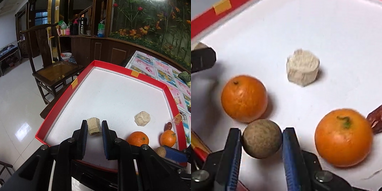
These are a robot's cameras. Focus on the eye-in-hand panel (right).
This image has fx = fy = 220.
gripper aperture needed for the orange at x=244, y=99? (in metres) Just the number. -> 0.033
